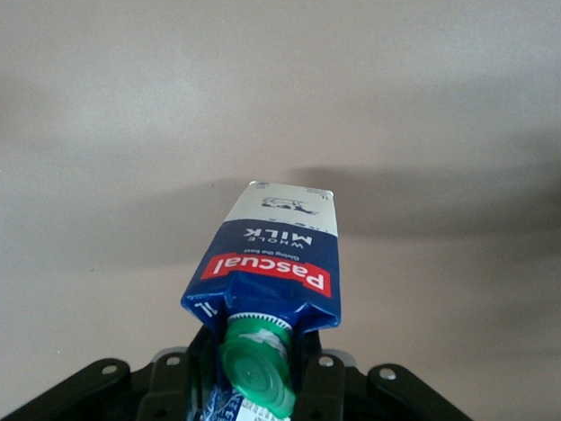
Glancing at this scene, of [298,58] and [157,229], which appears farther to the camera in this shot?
[157,229]

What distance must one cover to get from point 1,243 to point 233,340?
475 mm

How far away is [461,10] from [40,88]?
447 millimetres

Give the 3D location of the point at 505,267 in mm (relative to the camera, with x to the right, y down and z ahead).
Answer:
(268, 68, 408)

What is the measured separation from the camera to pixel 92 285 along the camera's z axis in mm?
462

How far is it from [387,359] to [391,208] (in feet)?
0.696

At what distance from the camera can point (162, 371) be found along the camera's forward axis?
111mm

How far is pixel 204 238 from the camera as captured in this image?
1.404ft

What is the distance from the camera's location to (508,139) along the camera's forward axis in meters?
0.365

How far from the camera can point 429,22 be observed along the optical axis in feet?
1.109

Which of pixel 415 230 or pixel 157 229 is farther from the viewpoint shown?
pixel 157 229

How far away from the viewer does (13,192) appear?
42.9cm

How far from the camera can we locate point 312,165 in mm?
389

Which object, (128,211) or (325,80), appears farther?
(128,211)

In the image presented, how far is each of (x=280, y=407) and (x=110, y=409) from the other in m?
0.058

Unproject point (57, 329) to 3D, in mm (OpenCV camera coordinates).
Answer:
(-316, 169, 490)

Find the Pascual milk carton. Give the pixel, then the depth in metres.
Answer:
(272, 264), 0.154 metres

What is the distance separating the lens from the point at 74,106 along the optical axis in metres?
0.390
